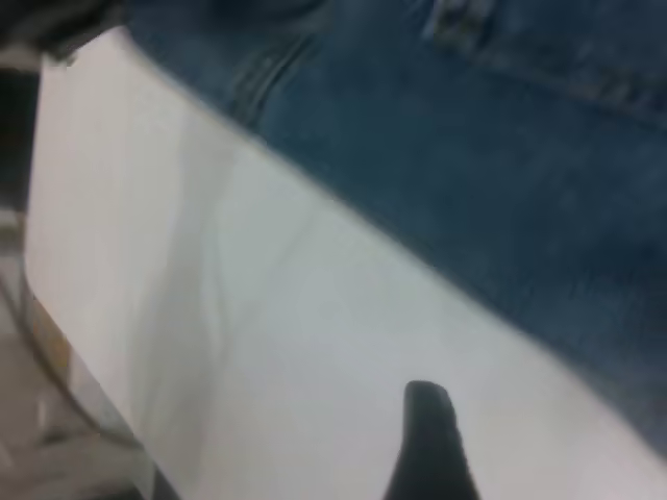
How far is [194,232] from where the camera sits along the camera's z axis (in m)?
0.452

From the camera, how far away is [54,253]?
24.79 inches

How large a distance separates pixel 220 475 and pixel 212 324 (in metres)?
0.108

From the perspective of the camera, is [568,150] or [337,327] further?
[337,327]

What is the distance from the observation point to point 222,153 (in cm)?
42.3

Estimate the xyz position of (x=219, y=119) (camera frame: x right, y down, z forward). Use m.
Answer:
(-0.072, -0.091, 0.423)

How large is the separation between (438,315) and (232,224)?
17.0 centimetres

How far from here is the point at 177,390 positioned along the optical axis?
19.03 inches

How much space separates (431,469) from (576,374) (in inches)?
7.39

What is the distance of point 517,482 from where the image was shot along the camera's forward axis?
28.1 cm

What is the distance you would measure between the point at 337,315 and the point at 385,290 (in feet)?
0.128

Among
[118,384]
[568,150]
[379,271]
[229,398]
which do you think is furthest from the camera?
[118,384]

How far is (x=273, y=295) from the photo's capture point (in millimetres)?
395

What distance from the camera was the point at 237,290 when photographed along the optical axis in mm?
421

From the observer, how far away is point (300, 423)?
0.384m

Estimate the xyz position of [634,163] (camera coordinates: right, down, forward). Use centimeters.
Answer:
(11.2, -3.4, 23.4)

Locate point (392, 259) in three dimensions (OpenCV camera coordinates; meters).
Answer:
(0.033, 0.002, 0.325)

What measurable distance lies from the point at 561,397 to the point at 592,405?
0.013 metres

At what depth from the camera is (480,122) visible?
10.90 inches

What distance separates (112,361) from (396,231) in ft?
1.139

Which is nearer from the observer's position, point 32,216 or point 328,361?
point 328,361

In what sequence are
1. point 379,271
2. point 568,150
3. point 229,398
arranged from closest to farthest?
point 568,150, point 379,271, point 229,398

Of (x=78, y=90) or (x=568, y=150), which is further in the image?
(x=78, y=90)
